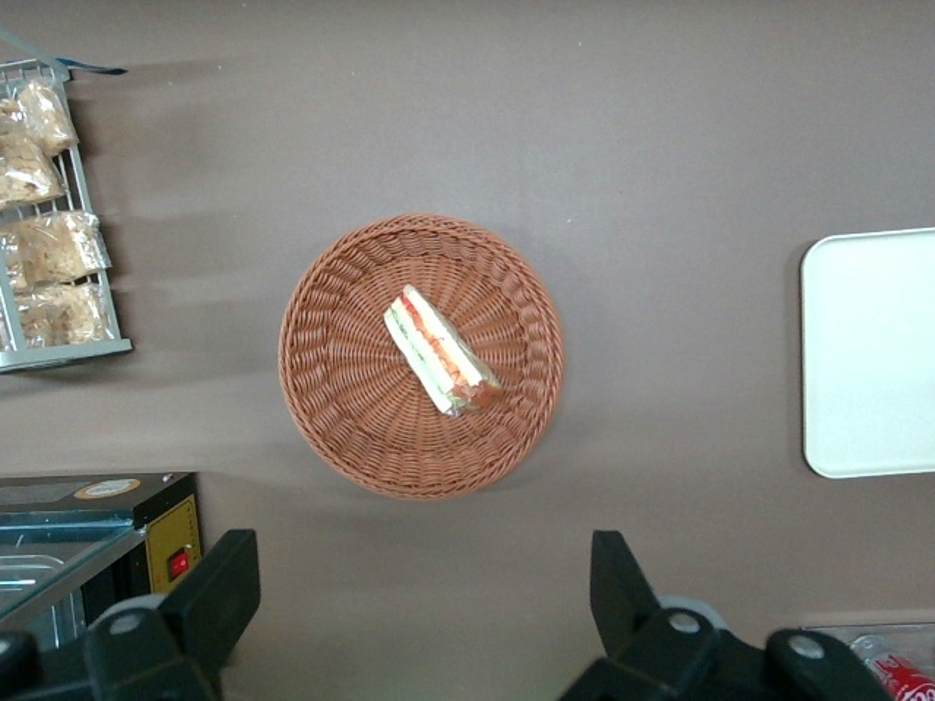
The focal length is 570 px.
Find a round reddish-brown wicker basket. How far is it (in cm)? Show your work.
Position in the image: (361, 409)
Opposite edges: (320, 256), (522, 457)
Apparent span = sqrt((522 - 320)**2 + (457 - 256)**2) = 285 px
Actual span ~ 29.0 cm
Distance = focal length * actual span / apparent span = 570 * 29.0 / 285 = 58.0 cm
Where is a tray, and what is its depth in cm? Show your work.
Position in the image: (868, 284)
Opposite edges: (868, 234), (868, 475)
Apparent span = 475 - 234 = 241 px
Actual span ~ 26.3 cm
Distance = focal length * actual span / apparent span = 570 * 26.3 / 241 = 62.2 cm
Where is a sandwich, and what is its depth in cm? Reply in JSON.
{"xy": [459, 383], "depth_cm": 52.0}
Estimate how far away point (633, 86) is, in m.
0.593
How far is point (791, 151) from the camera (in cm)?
59.4
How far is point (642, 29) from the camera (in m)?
0.587
